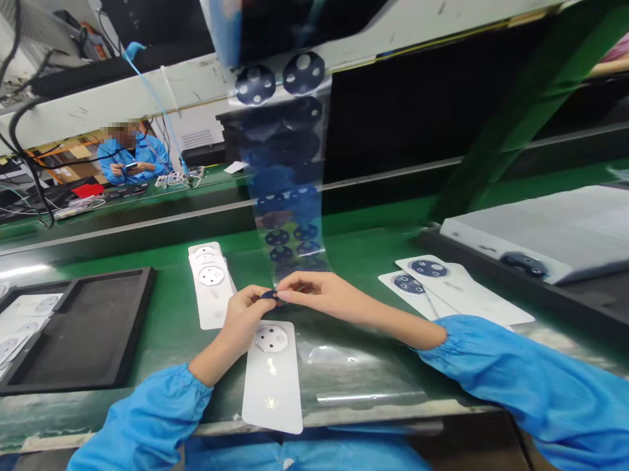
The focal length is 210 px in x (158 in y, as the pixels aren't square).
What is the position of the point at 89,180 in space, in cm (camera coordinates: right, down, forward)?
(-147.3, -52.9, 97.9)

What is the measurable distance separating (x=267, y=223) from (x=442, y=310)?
332 millimetres

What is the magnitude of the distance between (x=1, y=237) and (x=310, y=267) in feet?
5.042

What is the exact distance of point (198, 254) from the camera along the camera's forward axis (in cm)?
42.0

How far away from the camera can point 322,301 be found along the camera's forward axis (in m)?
0.309

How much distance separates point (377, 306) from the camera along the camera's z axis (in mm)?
313

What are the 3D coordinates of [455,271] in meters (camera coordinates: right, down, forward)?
(0.231, 0.087, 0.520)

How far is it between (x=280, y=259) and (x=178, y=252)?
0.308 metres

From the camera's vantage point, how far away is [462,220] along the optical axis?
0.539m

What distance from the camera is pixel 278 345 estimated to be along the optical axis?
34.2cm

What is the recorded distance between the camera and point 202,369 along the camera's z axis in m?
0.231

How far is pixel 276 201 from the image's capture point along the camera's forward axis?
38.7 cm

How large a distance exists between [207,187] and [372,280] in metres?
0.844

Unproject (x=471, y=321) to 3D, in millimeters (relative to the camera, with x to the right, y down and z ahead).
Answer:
(177, 142, 363)

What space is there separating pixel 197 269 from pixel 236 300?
15.6 cm

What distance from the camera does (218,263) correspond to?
1.342ft

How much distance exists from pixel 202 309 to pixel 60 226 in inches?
46.39

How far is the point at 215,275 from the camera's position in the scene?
395 millimetres
